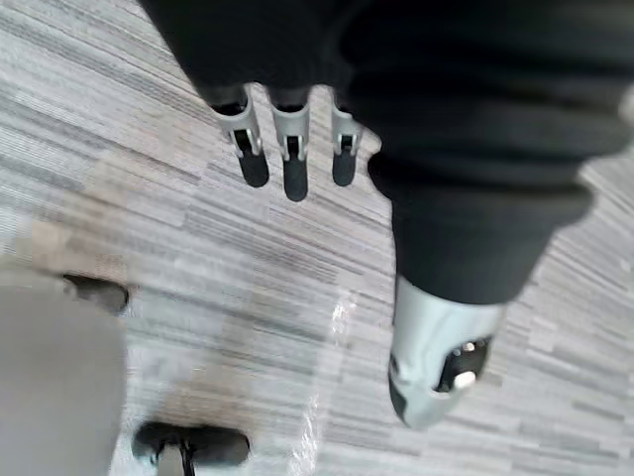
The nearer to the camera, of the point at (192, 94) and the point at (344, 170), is the point at (344, 170).
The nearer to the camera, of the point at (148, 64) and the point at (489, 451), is the point at (148, 64).
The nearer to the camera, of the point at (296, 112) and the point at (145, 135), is the point at (296, 112).
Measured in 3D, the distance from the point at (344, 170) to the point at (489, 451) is 86.1 cm.
